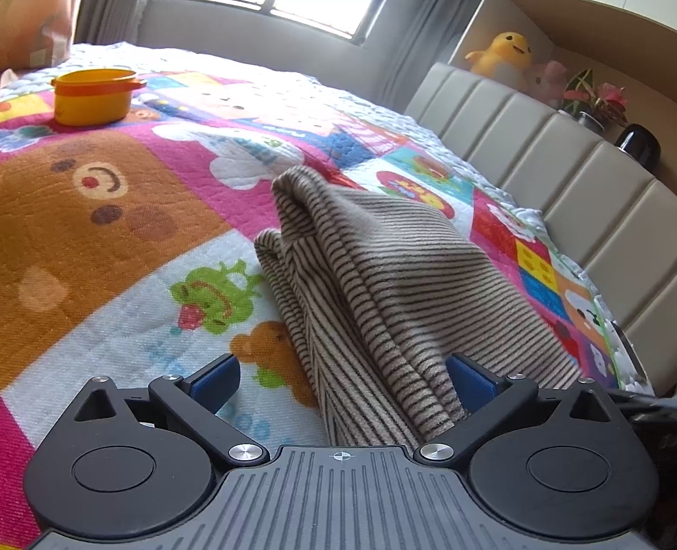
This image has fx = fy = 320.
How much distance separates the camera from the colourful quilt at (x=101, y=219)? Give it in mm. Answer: about 164 mm
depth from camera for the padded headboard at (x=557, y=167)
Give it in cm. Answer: about 70.3 cm
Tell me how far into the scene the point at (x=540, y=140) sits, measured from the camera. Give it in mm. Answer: about 751 mm
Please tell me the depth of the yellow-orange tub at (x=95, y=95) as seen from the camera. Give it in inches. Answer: about 10.0 in
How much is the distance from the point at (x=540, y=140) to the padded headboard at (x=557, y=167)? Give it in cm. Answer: about 10.8 cm
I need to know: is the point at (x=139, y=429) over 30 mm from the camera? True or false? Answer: true
